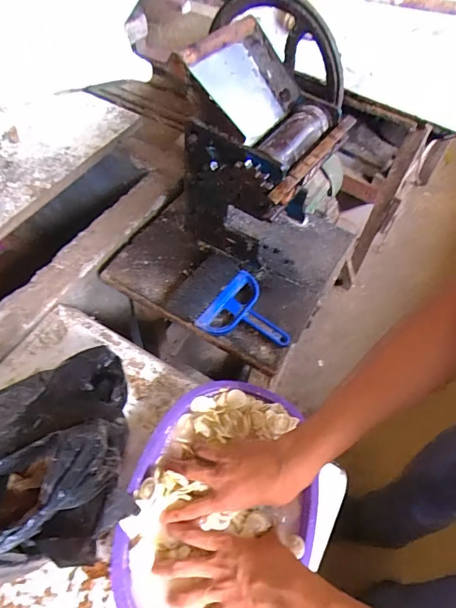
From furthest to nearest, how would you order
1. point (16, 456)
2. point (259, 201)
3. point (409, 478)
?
point (409, 478), point (259, 201), point (16, 456)

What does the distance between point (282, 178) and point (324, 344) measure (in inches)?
35.12

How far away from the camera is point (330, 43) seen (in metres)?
0.596

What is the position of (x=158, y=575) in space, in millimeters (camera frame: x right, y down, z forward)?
(-78, 304, 452)

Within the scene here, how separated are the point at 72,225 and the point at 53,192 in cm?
70.5

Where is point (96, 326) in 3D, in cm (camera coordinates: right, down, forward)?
(-22.3, 3.9, 68.6)

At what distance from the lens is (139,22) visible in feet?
4.150

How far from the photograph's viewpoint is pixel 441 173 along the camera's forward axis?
1804 millimetres

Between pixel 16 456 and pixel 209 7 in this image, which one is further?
pixel 209 7

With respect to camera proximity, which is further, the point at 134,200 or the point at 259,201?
the point at 134,200

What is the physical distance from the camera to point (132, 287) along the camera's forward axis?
2.351 feet

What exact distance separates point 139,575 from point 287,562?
0.169 meters

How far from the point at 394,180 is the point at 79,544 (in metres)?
1.071

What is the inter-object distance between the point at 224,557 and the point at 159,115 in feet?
4.006

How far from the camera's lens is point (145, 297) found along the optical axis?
27.83 inches

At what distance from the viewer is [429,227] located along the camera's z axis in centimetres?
180.7

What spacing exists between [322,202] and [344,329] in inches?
20.24

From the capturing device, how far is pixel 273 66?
63.2cm

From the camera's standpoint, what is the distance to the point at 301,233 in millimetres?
808

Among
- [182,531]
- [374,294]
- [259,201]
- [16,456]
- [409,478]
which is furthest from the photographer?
[374,294]

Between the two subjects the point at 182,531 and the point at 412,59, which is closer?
the point at 182,531

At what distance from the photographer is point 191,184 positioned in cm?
67.3

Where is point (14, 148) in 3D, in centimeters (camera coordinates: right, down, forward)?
(-46.3, -33.7, 87.5)
